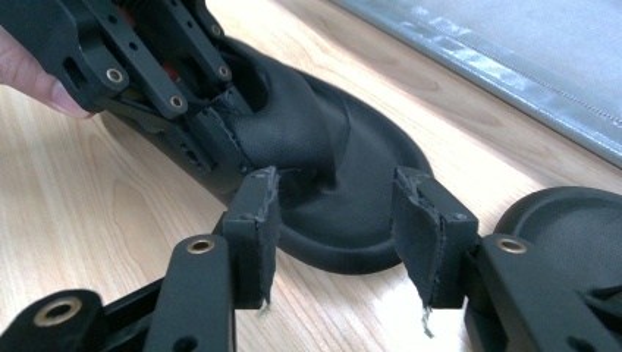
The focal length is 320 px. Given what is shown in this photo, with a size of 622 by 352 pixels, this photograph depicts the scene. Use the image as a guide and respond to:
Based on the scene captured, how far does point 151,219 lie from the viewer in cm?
20.5

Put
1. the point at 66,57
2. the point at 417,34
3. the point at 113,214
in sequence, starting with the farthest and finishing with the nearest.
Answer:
the point at 417,34 → the point at 113,214 → the point at 66,57

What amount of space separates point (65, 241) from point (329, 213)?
0.176 metres

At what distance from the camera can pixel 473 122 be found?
21.5cm

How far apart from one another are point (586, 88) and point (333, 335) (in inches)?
8.94

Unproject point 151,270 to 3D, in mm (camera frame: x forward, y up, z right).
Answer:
(187, -56, -93)

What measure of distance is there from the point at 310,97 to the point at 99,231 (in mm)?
163

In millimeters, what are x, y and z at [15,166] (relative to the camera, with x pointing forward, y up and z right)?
(247, 7, -230)

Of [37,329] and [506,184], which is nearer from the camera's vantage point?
[37,329]

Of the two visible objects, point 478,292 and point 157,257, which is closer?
point 478,292

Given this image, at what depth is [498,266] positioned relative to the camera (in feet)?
0.203

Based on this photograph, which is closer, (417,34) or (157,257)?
(157,257)

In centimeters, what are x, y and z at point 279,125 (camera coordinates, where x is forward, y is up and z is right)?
(14.9, 2.3, -1.4)

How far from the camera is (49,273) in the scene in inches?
7.64

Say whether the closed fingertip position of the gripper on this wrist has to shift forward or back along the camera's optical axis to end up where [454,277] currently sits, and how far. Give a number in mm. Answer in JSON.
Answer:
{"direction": "back", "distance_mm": 37}

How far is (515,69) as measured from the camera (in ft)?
0.755

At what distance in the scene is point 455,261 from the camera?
0.074 meters

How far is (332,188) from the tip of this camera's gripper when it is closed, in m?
0.055

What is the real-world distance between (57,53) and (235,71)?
0.240 feet

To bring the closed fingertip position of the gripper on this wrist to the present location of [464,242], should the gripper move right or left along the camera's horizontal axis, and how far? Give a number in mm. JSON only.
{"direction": "right", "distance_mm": 26}

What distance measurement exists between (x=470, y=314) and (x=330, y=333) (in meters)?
0.103

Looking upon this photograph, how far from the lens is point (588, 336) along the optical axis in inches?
1.87

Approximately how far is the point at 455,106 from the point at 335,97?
89 mm

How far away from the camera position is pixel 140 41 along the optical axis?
0.120 m

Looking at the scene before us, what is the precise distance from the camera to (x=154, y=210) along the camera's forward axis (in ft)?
0.685

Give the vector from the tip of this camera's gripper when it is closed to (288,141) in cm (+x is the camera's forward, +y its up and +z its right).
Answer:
(3.6, 2.2, -1.9)

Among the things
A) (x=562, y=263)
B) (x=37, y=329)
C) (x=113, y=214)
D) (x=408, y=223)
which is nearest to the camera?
(x=37, y=329)
